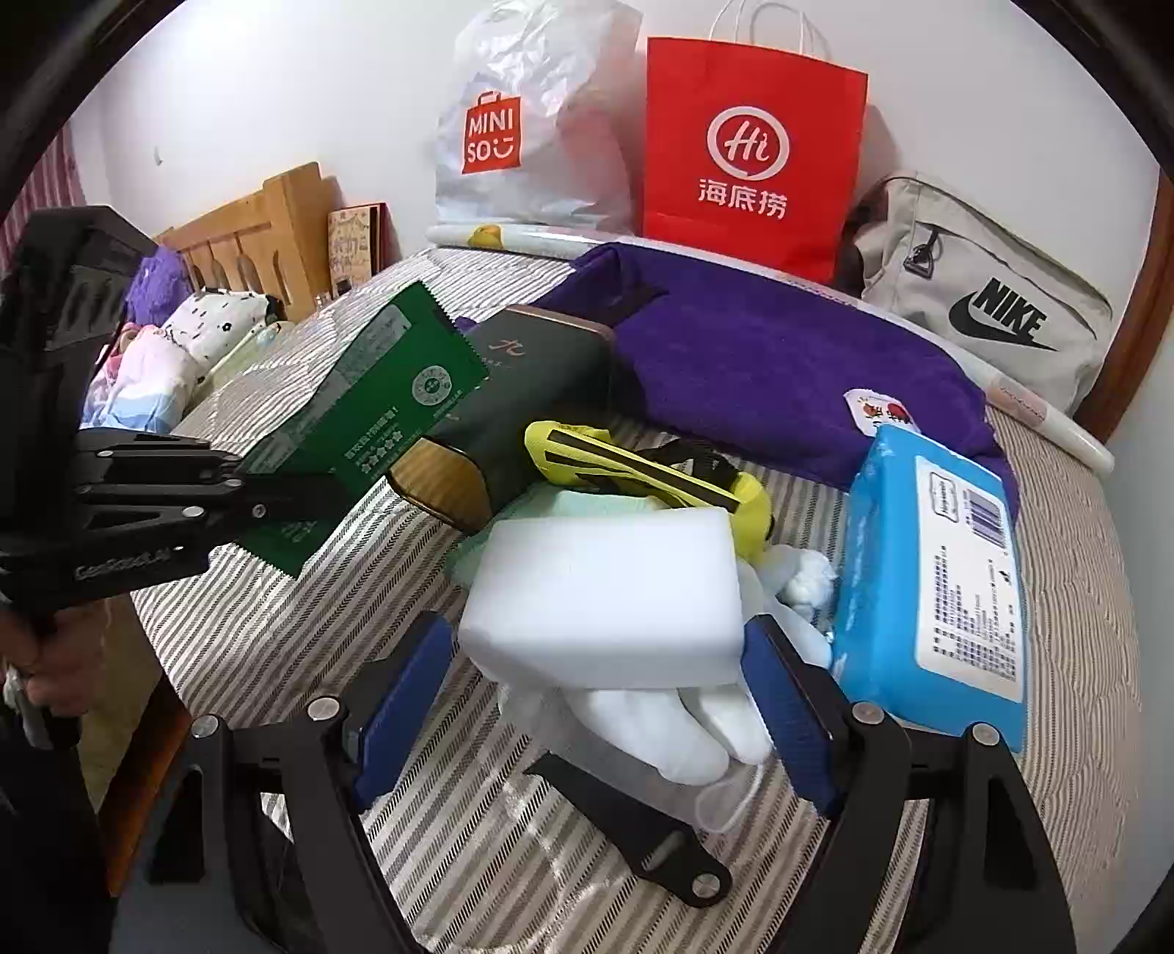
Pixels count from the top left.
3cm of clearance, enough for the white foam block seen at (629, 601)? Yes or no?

No

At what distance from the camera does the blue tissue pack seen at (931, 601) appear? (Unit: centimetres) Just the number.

13.2

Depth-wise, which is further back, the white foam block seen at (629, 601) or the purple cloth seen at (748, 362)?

purple cloth

